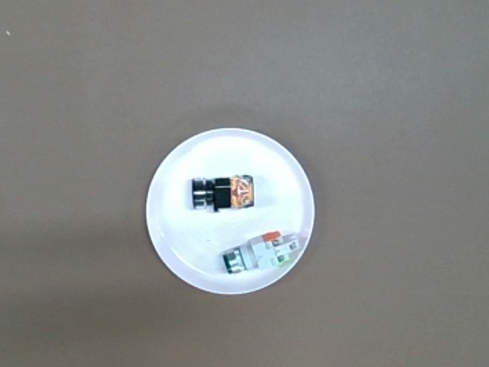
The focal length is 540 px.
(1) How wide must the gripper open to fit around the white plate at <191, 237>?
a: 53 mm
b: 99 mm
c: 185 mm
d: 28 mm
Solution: c
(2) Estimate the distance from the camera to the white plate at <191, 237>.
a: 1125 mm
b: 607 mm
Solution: b
